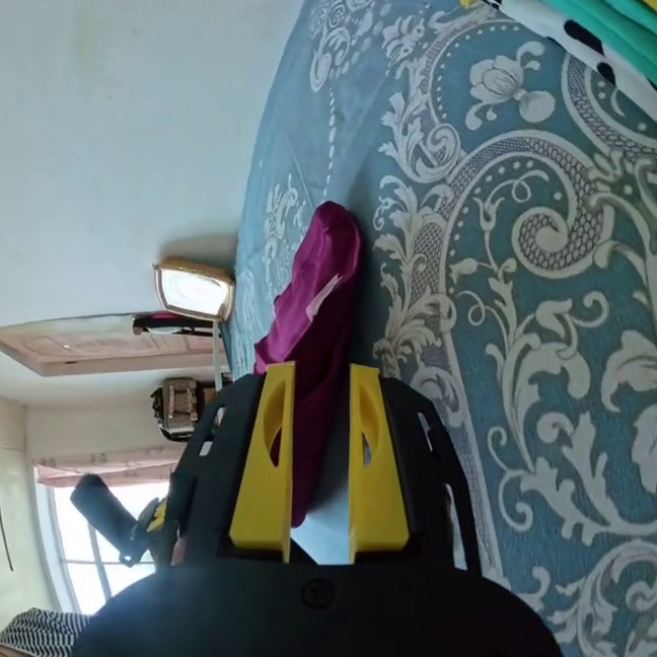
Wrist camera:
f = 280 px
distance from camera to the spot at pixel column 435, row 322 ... 9.5 inches
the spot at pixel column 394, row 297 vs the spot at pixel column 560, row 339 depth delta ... 6.4 inches
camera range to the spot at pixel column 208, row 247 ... 65.8 inches
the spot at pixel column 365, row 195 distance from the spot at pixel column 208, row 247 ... 62.1 inches
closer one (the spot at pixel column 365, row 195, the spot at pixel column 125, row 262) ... The spot at pixel column 365, row 195
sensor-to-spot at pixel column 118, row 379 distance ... 134.2 inches
